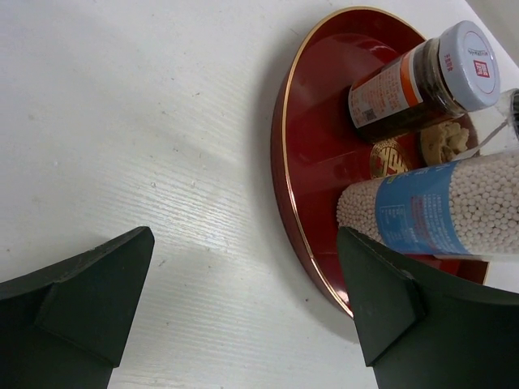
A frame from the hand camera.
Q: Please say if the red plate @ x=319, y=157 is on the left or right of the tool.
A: Right
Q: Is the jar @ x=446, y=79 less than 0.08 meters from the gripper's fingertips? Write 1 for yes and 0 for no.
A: 0
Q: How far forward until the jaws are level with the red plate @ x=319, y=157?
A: 105 millimeters
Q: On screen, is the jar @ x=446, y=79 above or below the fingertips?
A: Above
